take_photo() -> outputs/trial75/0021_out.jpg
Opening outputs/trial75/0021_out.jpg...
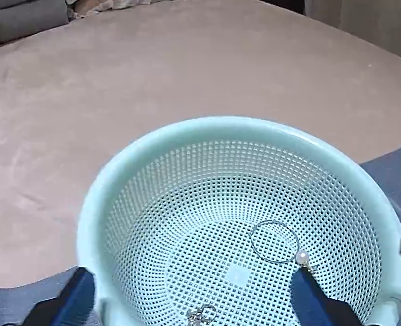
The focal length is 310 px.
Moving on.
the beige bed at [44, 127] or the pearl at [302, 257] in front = The pearl
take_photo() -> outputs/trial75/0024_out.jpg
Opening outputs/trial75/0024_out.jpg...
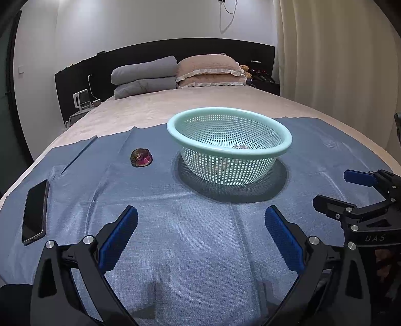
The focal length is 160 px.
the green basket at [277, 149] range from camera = 178 millimeters
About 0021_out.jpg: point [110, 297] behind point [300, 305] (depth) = 27 millimeters
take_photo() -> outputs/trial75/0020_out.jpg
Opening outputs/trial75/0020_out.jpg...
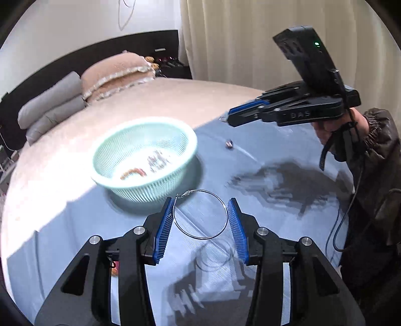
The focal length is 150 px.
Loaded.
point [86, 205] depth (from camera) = 238 millimeters
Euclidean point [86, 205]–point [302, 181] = 434 millimeters
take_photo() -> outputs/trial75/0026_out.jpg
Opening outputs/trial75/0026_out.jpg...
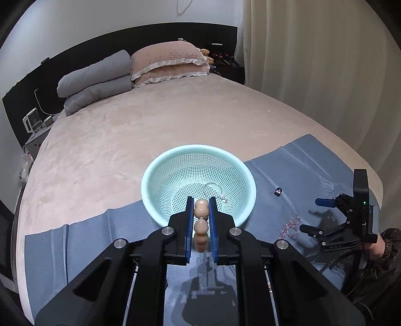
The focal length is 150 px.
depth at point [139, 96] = 853 millimeters
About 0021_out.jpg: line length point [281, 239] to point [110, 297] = 162 millimeters
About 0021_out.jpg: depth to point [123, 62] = 563 millimeters
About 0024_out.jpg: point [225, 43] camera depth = 1452 millimeters
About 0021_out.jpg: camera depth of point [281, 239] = 246 millimeters
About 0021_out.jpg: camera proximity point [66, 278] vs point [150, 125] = Point [66, 278]
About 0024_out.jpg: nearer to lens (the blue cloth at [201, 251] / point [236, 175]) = The blue cloth at [201, 251]
